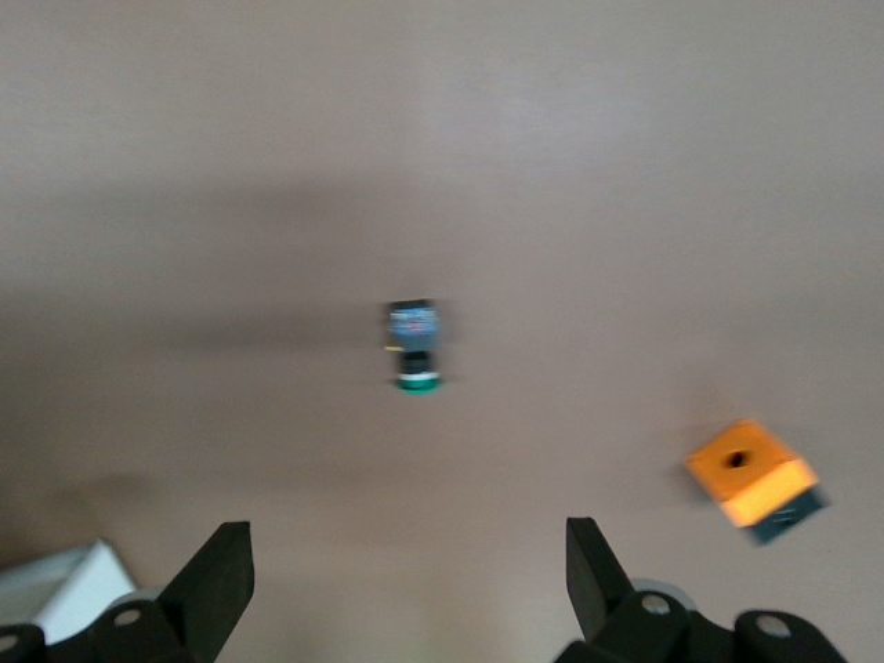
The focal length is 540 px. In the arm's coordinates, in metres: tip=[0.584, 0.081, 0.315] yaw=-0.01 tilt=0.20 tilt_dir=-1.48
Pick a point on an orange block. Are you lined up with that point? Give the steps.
Orange block: at (750, 473)
Going straight down, the gripper lands at: (421, 289)
Error right in the picture ≈ 0.291 m
Error up in the picture ≈ -0.158 m
Picture right, in the arm's axes = (cos(yaw), sin(yaw)) = (cos(-0.01), sin(-0.01)) = (1.000, -0.010)
Picture up, in the arm's axes = (-sin(yaw), cos(yaw)) = (0.010, 1.000)
Move = error right × picture right + error up × picture up = 0.291 × (1.000, -0.010) + (-0.158) × (0.010, 1.000) = (0.289, -0.161) m
New position = tip + move = (0.584, 0.081) + (0.289, -0.161) = (0.873, -0.080) m
Distance to move = √(0.289² + (-0.161)²) = 0.331 m
Lined up (within 0.02 m)? 0.331 ≥ 0.02, so no
